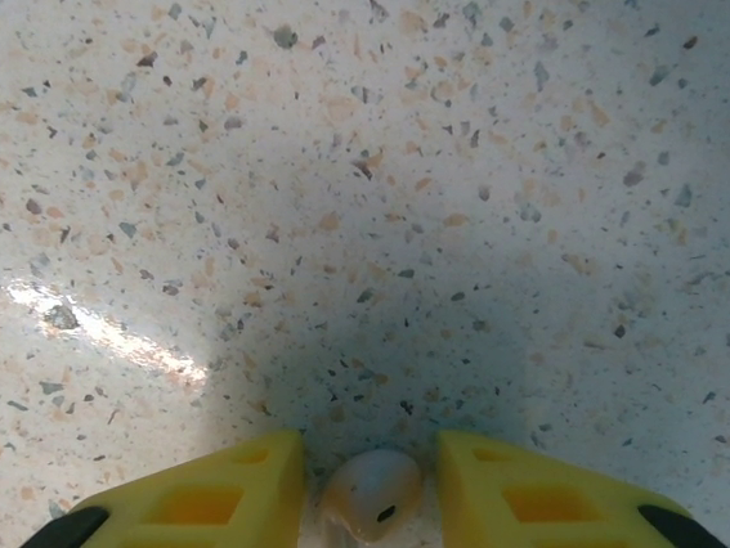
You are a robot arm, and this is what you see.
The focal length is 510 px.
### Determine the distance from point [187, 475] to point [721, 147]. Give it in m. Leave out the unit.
0.100

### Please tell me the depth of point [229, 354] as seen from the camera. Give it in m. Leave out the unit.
0.090

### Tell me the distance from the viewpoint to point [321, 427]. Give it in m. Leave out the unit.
0.093

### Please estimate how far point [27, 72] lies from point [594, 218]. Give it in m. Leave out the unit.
0.097

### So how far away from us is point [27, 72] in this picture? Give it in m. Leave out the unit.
0.081

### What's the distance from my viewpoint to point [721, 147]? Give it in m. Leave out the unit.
0.084

